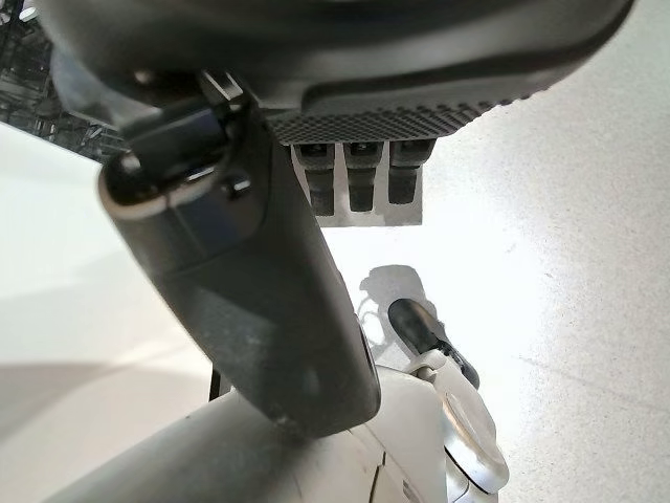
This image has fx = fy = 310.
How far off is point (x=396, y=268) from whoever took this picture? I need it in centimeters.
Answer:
The depth is 65.9 cm.
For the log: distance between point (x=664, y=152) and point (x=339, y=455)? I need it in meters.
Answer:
Estimated: 0.757 m.
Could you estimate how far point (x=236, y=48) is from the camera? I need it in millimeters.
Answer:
42 mm from the camera.
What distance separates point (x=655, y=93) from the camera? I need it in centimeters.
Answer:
The depth is 54.9 cm.
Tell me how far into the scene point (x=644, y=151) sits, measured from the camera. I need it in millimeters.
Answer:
Looks like 546 mm.
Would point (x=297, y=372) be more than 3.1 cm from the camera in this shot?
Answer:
Yes
